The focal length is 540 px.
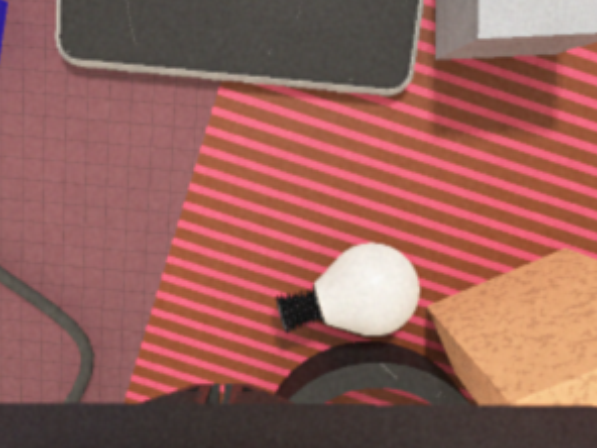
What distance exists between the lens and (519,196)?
0.24 meters

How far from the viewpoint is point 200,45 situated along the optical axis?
0.21 m

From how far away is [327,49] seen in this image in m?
0.21

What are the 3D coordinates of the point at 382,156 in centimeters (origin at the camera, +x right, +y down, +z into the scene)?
(3.4, -2.9, 23.1)

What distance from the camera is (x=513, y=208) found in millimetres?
237

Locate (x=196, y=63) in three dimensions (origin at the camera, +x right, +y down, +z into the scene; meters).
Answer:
(-0.042, -0.065, 0.214)

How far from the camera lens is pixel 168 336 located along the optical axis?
240 mm

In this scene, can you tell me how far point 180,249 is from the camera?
23.4 cm

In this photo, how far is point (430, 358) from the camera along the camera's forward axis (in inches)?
9.71

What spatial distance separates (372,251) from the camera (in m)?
0.21
